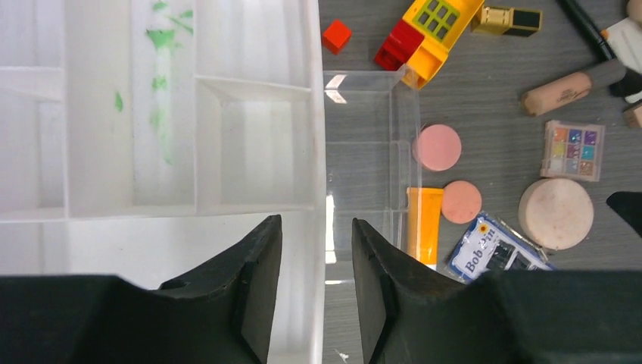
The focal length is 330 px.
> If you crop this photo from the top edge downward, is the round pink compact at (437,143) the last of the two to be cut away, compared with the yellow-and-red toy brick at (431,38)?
yes
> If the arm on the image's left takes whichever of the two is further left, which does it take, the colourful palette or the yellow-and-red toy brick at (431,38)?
the yellow-and-red toy brick
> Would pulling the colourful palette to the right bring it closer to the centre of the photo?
no
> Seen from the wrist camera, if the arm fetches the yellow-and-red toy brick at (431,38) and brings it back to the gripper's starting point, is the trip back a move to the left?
yes
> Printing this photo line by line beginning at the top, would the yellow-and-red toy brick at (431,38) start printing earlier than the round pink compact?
yes
